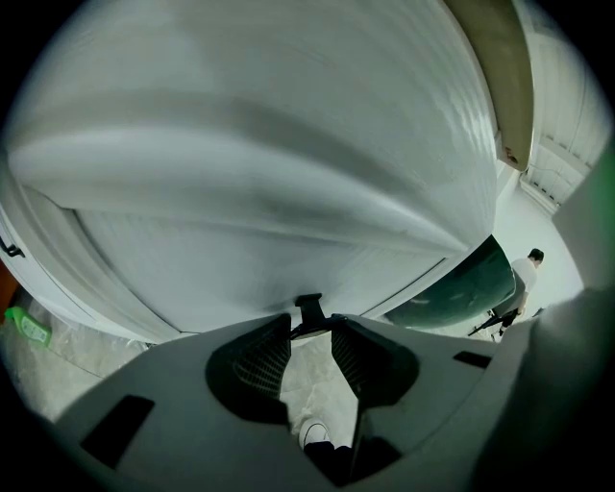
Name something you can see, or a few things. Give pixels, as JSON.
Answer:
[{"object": "broad white panel", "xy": [287, 173]}]

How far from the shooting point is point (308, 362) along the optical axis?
452mm

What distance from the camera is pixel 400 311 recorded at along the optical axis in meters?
0.685
